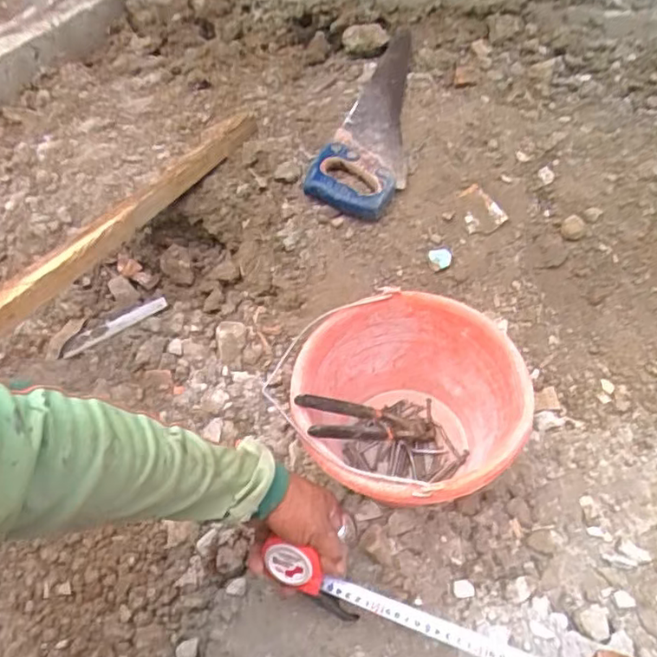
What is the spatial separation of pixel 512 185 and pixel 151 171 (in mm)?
552

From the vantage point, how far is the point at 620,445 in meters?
0.73

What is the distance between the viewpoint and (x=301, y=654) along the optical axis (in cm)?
60.0

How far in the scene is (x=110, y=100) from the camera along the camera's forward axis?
105.6cm

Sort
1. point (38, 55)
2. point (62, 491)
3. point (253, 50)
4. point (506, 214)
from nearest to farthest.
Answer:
point (62, 491) → point (506, 214) → point (38, 55) → point (253, 50)

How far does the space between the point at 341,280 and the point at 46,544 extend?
0.48 m

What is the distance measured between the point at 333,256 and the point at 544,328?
0.31 metres

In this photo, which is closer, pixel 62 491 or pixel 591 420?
pixel 62 491

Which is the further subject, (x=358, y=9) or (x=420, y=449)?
(x=358, y=9)

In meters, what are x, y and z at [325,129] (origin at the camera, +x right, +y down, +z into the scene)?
(-0.005, -0.323, 0.975)

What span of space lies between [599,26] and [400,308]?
786 mm

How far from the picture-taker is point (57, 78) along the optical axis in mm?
1070

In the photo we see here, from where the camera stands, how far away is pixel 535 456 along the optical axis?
73.8 cm

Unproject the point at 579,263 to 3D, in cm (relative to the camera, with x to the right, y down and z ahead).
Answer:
(34.7, -9.1, 83.2)

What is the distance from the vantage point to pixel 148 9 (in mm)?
1229

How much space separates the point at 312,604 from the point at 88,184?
688 millimetres

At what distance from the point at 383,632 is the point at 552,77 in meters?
0.94

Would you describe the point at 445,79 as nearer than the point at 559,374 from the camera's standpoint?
No

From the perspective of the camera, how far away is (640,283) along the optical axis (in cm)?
82.4

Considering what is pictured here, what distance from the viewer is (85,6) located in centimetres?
112.1

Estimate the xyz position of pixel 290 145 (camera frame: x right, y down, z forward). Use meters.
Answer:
(-0.060, -0.290, 0.950)

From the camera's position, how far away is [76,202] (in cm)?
90.3

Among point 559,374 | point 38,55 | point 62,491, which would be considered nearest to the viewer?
point 62,491
